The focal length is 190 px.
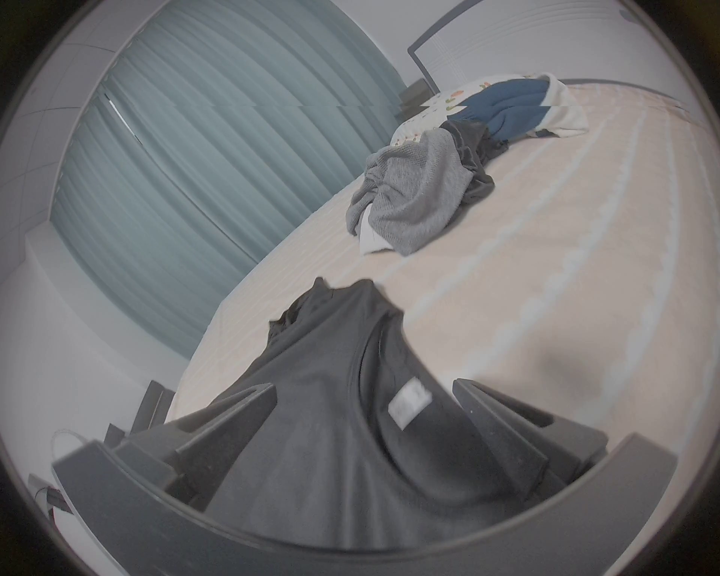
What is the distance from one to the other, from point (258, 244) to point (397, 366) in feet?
4.955

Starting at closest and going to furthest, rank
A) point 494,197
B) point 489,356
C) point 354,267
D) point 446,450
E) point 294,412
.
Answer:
point 446,450, point 489,356, point 294,412, point 494,197, point 354,267

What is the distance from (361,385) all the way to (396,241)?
169 millimetres

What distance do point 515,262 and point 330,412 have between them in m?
0.212

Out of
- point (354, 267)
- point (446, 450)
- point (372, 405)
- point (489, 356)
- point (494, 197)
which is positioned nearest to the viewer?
point (446, 450)

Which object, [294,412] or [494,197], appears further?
[494,197]

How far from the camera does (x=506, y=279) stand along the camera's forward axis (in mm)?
140

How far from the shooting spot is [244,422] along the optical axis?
0.203 feet

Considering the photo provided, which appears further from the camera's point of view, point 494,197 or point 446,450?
point 494,197

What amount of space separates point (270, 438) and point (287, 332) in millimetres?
140

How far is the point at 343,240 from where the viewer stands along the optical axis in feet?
1.373

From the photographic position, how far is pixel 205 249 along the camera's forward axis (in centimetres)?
129.2

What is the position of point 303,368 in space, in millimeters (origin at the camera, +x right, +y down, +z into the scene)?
(-64, 93, 211)

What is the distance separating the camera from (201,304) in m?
1.531

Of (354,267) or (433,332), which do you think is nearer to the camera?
(433,332)

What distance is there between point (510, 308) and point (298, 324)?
0.246m

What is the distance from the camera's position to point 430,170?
20.1 centimetres

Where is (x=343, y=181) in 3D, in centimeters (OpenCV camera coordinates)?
(-11.0, -75.6, 127.1)

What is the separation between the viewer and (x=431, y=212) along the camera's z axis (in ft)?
0.700

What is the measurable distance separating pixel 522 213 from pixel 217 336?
3.197 ft

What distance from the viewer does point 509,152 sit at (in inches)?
9.71

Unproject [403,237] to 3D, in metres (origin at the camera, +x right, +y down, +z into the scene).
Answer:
(0.054, -0.061, 0.228)

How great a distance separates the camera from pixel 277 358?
246 mm
